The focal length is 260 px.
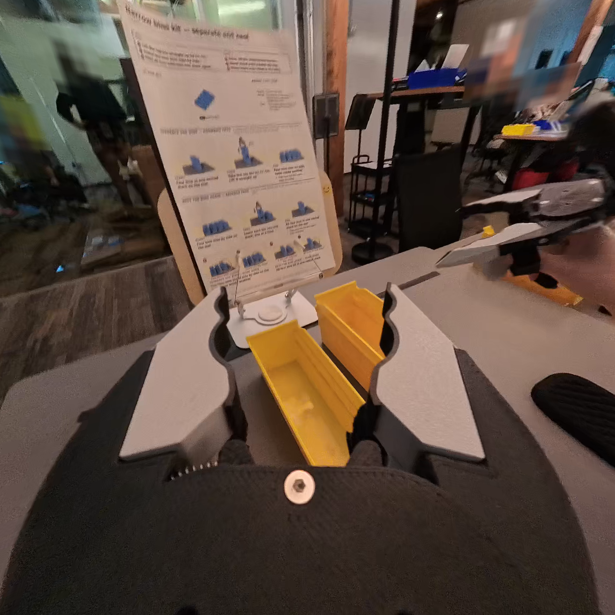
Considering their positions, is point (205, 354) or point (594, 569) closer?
point (205, 354)

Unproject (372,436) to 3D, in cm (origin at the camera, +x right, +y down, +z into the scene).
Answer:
(9.6, 18.9, 37.9)

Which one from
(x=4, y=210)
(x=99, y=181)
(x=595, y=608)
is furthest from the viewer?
(x=99, y=181)

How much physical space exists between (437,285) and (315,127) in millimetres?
2192

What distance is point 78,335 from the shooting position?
175.3 cm

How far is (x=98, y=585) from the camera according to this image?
0.039m

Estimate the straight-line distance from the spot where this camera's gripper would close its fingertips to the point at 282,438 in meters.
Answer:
0.360

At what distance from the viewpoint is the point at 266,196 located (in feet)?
1.623

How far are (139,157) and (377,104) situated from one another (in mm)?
4257

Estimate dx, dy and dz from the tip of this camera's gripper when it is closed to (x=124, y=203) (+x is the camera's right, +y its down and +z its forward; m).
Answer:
(-2.523, -1.420, 3.398)

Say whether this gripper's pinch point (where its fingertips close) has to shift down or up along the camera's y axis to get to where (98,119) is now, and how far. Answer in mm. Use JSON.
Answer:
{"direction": "up", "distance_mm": 2244}

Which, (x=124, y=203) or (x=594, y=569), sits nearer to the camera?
(x=594, y=569)

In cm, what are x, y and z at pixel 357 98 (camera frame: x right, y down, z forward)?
(48.0, -200.6, 247.3)

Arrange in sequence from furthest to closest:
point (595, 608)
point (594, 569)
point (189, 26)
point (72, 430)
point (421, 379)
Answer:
point (72, 430) > point (189, 26) > point (594, 569) > point (421, 379) > point (595, 608)

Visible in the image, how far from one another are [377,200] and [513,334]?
1.864m

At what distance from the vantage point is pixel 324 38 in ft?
7.877

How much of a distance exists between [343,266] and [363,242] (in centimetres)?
56.3

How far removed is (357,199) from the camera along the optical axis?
2621 millimetres

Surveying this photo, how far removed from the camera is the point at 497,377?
0.502 metres

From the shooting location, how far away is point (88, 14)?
400.9cm

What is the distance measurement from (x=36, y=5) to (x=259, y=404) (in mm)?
6599

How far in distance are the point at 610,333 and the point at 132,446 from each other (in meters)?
0.895

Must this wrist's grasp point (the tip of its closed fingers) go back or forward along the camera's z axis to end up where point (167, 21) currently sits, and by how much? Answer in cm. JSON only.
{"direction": "forward", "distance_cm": 23.2}

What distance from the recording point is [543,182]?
359.6 cm

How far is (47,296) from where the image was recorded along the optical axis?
218.3cm

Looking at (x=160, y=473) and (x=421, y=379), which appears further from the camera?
(x=421, y=379)

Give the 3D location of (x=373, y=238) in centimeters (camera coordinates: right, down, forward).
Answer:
(58.8, -62.0, 230.7)
